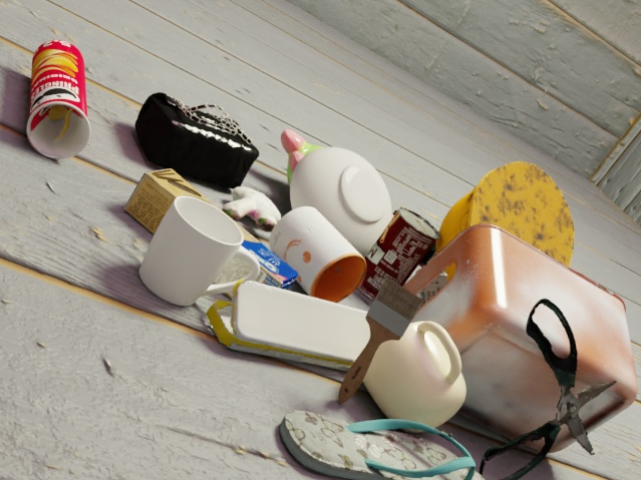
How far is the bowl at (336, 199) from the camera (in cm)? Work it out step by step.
Edges: (297, 161), (390, 222)
Physical size: about 15.9 cm
Apparent size = sqrt((390 - 297)^2 + (222 - 161)^2) = 111 px
Focal length: about 920 px
Distance from the camera = focal length * physical size / apparent size = 920 * 15.9 / 111 = 131.8 cm
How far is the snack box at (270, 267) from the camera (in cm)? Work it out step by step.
Edges: (146, 172), (285, 287)
Physical size: about 20.6 cm
Apparent size = sqrt((285 - 146)^2 + (287 - 172)^2) = 180 px
Distance from the camera = focal length * physical size / apparent size = 920 * 20.6 / 180 = 105.3 cm
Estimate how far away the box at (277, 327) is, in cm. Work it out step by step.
Edges: (209, 307), (364, 345)
Physical size: about 17.3 cm
Apparent size = sqrt((364 - 209)^2 + (345 - 307)^2) = 160 px
Distance from the camera = focal length * physical size / apparent size = 920 * 17.3 / 160 = 99.5 cm
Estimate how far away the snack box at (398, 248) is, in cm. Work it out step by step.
Edges: (422, 216), (369, 300)
Physical size: about 13.8 cm
Apparent size = sqrt((422 - 369)^2 + (300 - 216)^2) = 99 px
Distance from the camera = focal length * physical size / apparent size = 920 * 13.8 / 99 = 128.2 cm
